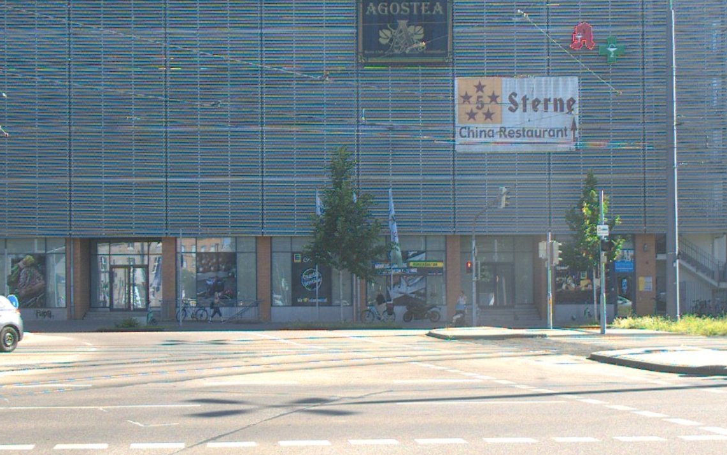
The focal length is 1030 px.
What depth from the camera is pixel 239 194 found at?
189 ft

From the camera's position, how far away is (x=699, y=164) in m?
59.6

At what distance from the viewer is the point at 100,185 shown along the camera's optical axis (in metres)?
57.4

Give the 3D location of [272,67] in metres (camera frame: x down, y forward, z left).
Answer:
(-8.54, 58.04, 5.12)

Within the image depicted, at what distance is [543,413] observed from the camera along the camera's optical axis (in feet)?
39.7

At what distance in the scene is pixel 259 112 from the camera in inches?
2288

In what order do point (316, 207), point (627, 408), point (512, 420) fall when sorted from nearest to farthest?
point (512, 420), point (627, 408), point (316, 207)

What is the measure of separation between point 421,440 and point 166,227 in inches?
1923

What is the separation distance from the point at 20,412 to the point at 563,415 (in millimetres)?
6366

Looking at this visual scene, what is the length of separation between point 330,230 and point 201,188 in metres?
11.3

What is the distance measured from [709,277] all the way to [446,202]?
15721mm

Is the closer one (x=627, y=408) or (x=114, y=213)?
(x=627, y=408)

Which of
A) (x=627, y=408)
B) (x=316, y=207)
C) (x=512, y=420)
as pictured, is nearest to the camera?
(x=512, y=420)

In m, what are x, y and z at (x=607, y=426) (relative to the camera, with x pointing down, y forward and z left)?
(2.06, 11.16, -2.66)

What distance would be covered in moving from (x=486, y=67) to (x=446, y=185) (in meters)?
6.72

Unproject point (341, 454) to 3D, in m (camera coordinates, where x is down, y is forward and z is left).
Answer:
(1.94, 9.14, 0.20)

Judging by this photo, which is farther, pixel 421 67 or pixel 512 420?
pixel 421 67

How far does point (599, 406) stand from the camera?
12.8m

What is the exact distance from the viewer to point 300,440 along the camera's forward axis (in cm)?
988

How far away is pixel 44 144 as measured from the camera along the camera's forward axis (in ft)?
189

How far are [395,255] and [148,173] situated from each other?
1460 centimetres

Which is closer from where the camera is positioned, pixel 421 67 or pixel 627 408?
pixel 627 408

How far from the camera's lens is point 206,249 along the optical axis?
58.2 metres
